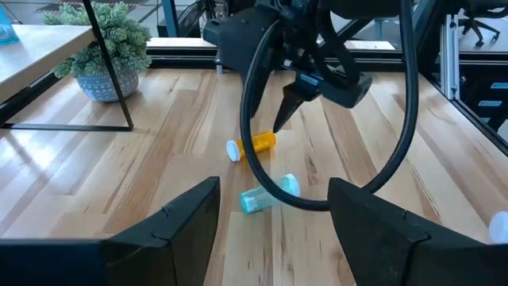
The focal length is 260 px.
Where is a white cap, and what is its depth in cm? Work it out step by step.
Location: (232, 147)
Opposite edges: (230, 141), (236, 160)
Apparent span = sqrt((236 - 230)^2 + (160 - 141)^2) = 20 px
Real span: about 2.6 cm
Distance = focal length * real span / apparent span = 260 * 2.6 / 20 = 33.8 cm
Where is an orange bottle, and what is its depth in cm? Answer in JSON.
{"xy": [263, 140], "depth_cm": 33.6}
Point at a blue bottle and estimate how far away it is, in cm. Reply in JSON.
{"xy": [13, 39], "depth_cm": 24.8}
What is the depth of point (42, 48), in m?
0.238
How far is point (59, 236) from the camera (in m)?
0.252
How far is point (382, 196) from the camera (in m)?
0.290
